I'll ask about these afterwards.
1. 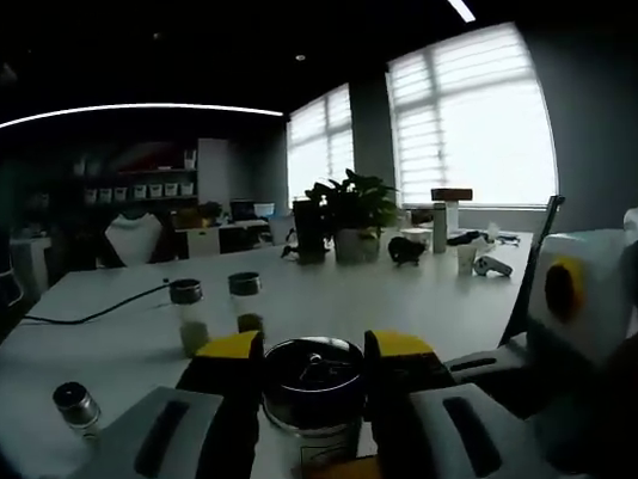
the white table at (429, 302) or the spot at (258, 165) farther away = spot at (258, 165)
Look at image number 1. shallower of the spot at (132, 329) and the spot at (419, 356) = spot at (419, 356)
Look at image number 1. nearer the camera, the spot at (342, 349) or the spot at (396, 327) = spot at (342, 349)
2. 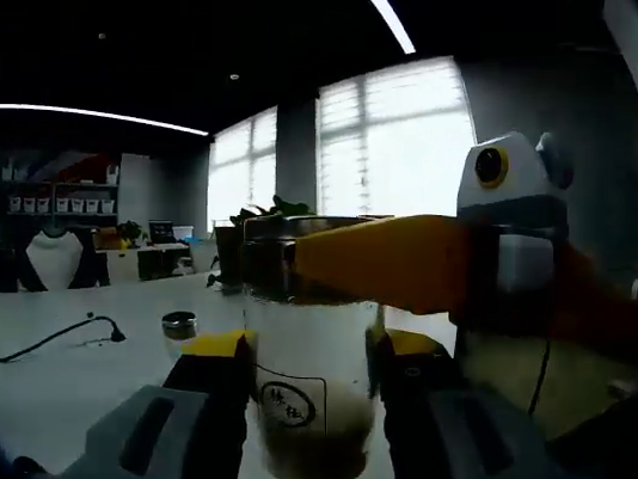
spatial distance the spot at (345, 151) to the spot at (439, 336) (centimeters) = 239.3
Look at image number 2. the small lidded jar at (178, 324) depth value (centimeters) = 28.6
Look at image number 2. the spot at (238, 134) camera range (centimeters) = 357.7
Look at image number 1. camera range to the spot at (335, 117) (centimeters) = 327.3
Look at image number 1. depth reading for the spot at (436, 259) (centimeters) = 91.5
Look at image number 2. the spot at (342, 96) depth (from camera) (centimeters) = 253.8
